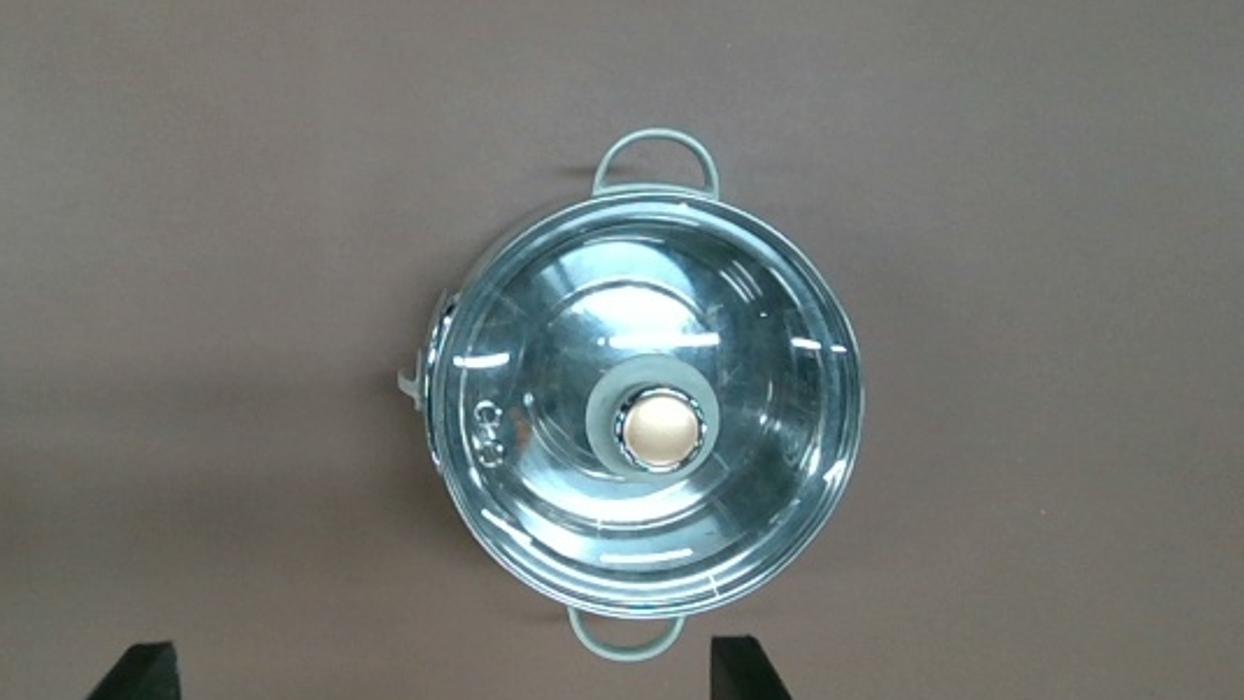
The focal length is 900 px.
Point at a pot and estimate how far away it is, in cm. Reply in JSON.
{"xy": [652, 405], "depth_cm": 45.2}
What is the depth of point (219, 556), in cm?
64.8
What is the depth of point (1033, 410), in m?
0.63
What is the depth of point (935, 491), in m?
0.64
